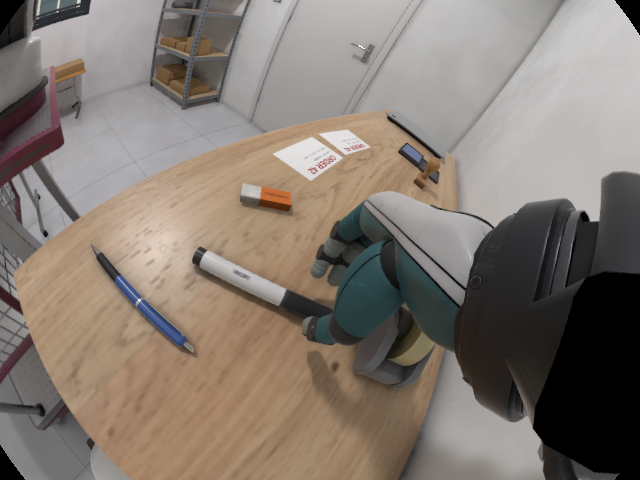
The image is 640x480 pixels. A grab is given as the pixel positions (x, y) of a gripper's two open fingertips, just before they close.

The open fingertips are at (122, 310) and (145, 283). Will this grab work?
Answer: Yes

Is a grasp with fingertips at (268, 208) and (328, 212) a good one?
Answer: No

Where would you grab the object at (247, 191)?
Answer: [[231, 198], [296, 203]]

